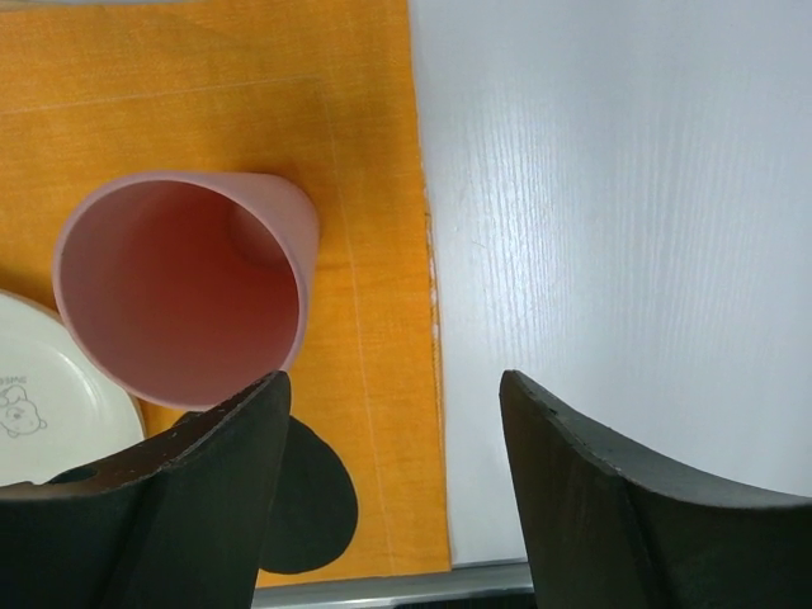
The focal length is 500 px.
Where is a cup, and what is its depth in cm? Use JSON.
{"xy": [184, 269], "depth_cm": 23.8}
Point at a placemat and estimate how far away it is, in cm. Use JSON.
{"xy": [294, 89], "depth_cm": 25.8}
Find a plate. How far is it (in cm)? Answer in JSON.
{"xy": [66, 418], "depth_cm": 33.3}
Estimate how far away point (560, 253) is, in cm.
29.7
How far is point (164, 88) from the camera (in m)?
0.257
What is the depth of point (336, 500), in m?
0.365
